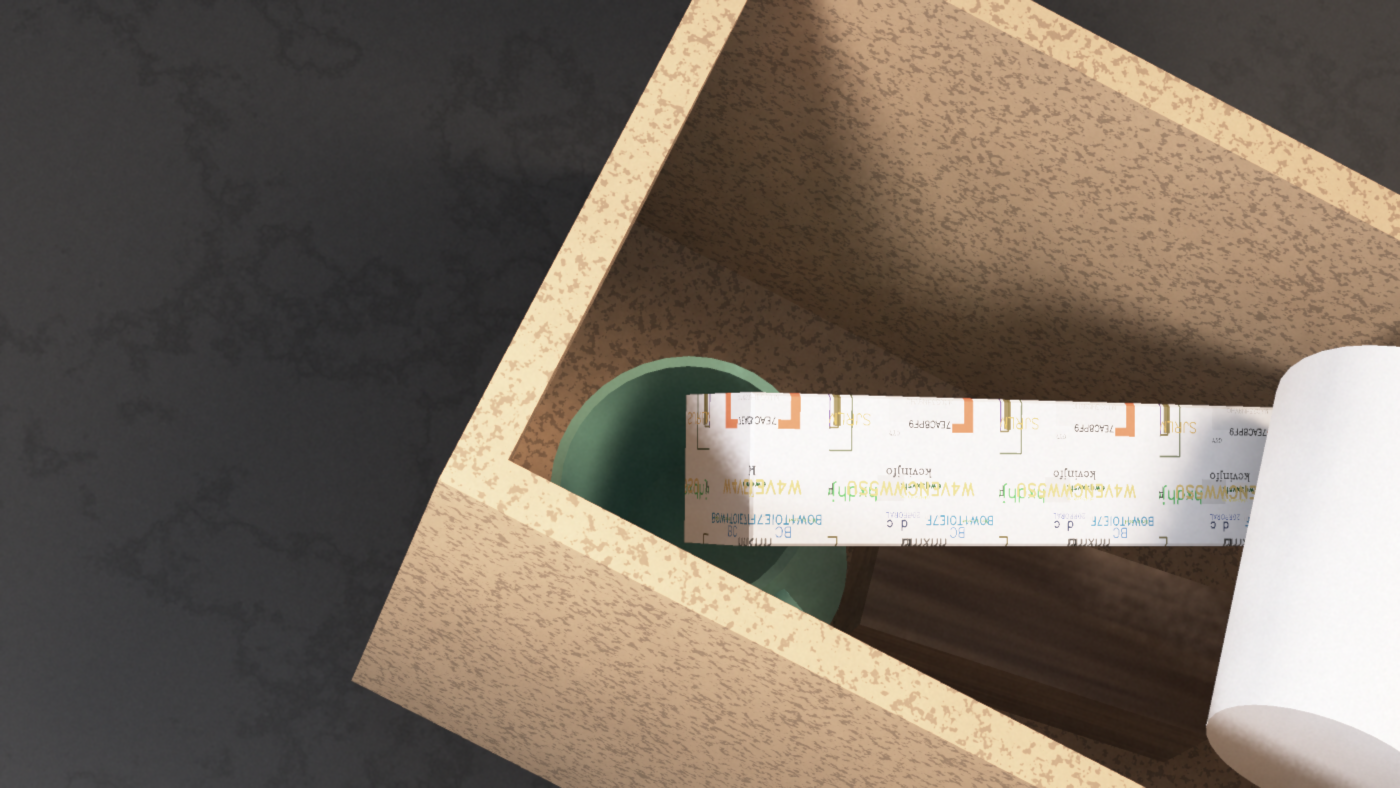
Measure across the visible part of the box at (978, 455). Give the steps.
Actual span ~ 4.0 cm
Endpoints: (977, 545), (979, 399)
Apparent span = sqrt((979 - 977)**2 + (545 - 399)**2) = 146 px
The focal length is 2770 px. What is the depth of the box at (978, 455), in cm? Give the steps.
Depth = focal length * actual span / apparent span = 2770 * 4.0 / 146 = 75.9 cm
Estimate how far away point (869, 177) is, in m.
0.852
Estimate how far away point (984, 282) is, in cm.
87.9
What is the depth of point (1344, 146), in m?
1.022
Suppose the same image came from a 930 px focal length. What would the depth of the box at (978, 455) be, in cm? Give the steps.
Depth = focal length * actual span / apparent span = 930 * 4.0 / 146 = 25.5 cm
